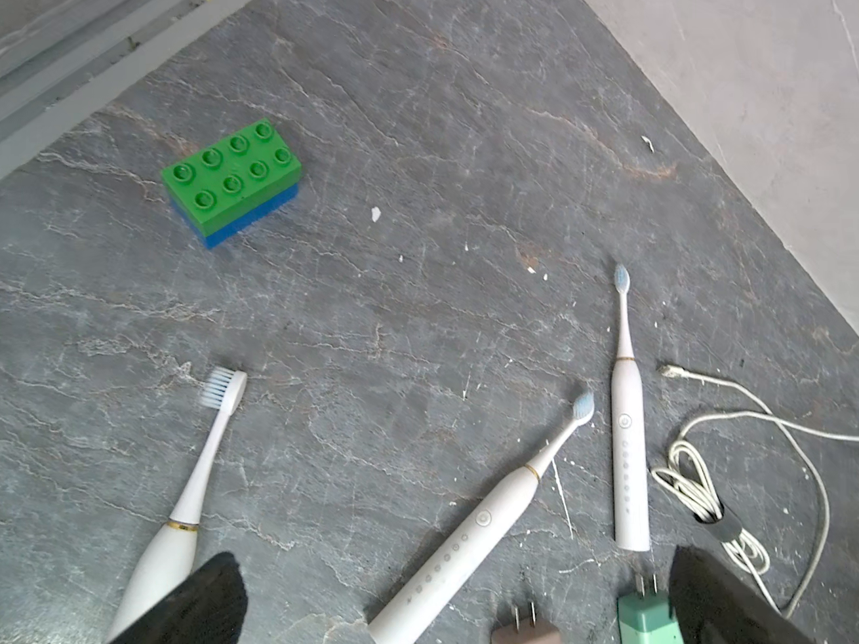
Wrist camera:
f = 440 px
Does a rightward nudge carry the green adapter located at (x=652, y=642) toward the centre or away from the centre of the image?
(A) toward the centre
(B) away from the centre
(B)

To retreat from the green adapter, should a gripper at the image's centre head left or right in the picture?
(A) right
(B) left
(B)

